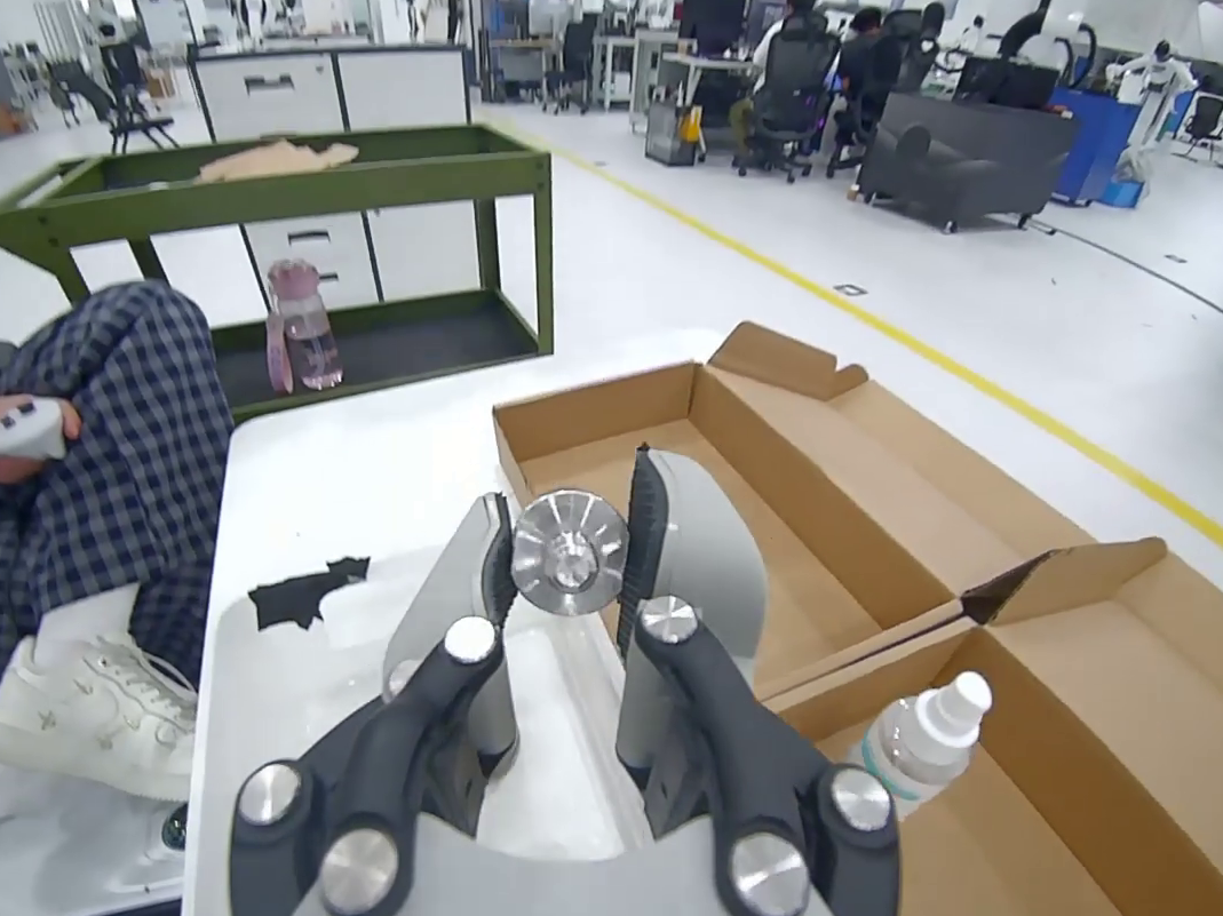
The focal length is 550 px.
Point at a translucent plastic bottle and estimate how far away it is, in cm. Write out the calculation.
Pixel: (920, 743)
Edges: (900, 700), (962, 771)
Size in the image = √((962 − 900)² + (771 − 700)²) = 94 px
Actual size ≈ 4.0 cm
Distance from the camera = focal length × actual size ÷ size in the image = 550 × 4.0 ÷ 94 = 23.4 cm
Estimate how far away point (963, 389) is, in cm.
178.9
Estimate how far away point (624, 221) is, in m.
3.073
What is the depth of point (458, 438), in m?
0.568
